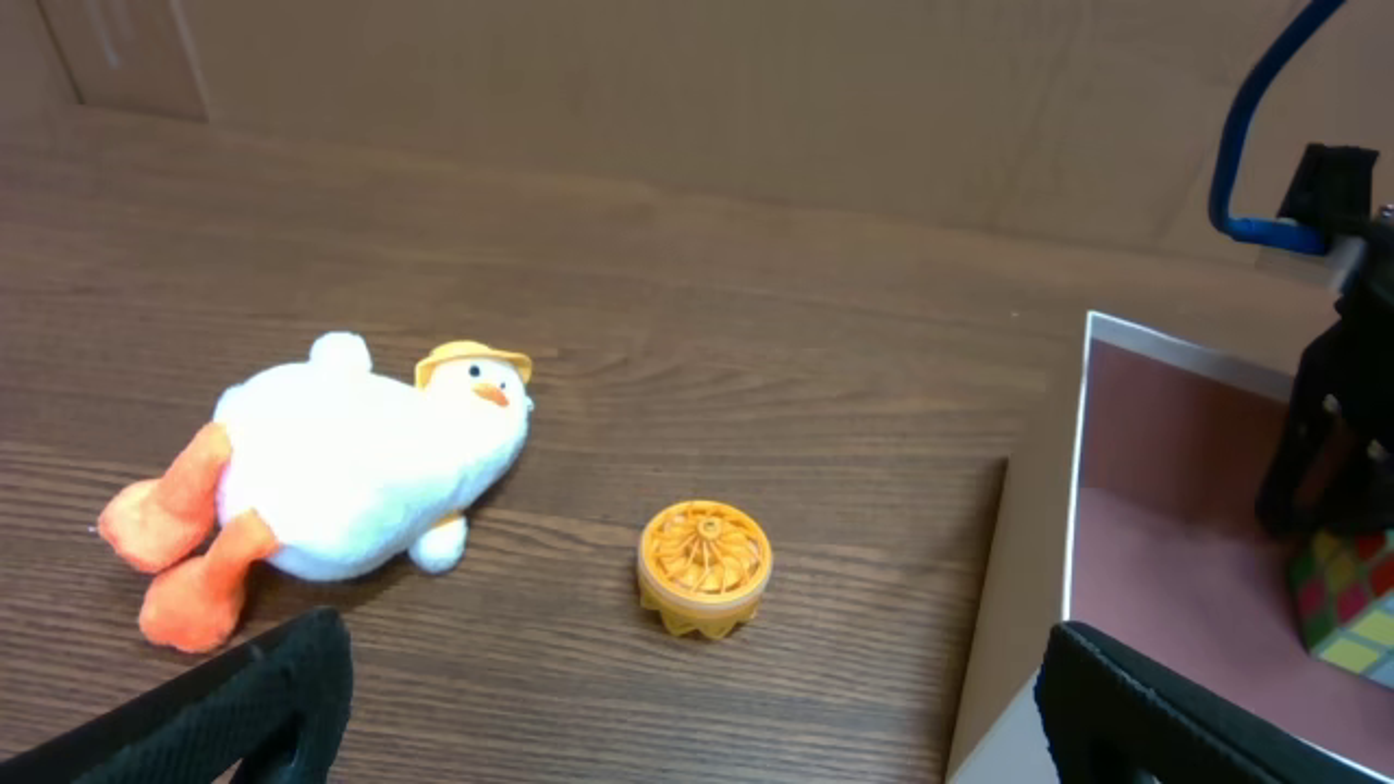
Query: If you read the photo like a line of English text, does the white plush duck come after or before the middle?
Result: before
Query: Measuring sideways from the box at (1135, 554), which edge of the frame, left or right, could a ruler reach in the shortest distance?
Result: right
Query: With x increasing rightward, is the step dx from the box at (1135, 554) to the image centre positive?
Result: no
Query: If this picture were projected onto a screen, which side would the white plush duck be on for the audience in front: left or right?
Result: left
